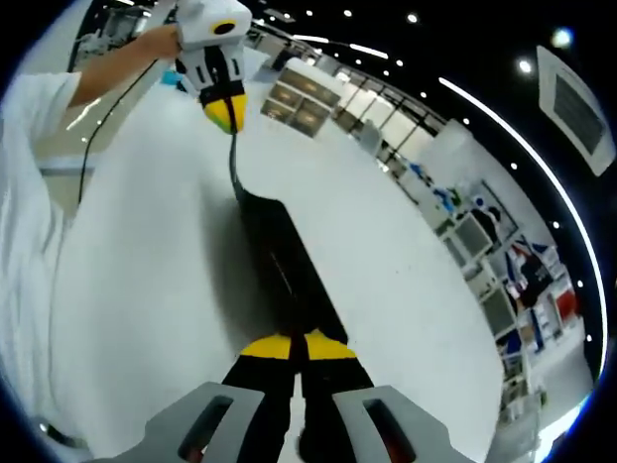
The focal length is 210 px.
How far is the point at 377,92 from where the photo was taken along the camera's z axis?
486.2 centimetres

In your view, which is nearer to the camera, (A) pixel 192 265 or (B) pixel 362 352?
(A) pixel 192 265

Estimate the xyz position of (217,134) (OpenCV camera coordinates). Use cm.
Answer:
(-20.8, -22.8, 41.8)

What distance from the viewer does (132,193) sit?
8.00 inches

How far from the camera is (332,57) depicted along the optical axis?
16.162 feet

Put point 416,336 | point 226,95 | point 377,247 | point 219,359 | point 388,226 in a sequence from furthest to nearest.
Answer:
1. point 388,226
2. point 377,247
3. point 416,336
4. point 226,95
5. point 219,359

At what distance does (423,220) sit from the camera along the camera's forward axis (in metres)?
0.915

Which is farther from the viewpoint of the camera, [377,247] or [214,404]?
[377,247]

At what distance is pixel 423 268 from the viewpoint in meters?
0.537

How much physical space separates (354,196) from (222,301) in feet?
1.546

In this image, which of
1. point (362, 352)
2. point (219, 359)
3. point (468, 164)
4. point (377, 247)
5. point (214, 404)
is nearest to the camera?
point (214, 404)

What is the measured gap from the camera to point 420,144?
4631 millimetres

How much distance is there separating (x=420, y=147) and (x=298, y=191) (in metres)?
5.590

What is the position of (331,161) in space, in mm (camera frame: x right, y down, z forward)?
(81, -242, 692)

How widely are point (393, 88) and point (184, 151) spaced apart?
6269mm

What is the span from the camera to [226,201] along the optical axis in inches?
11.59

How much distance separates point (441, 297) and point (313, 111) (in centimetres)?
73.0

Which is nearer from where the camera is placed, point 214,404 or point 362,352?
point 214,404

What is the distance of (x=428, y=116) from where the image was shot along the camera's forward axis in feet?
13.993

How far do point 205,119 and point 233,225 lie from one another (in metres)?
0.367

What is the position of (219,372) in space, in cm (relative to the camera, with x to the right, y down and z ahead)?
(-7.8, 12.5, 14.4)

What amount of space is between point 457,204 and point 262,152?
10.059 feet

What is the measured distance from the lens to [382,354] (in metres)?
0.255
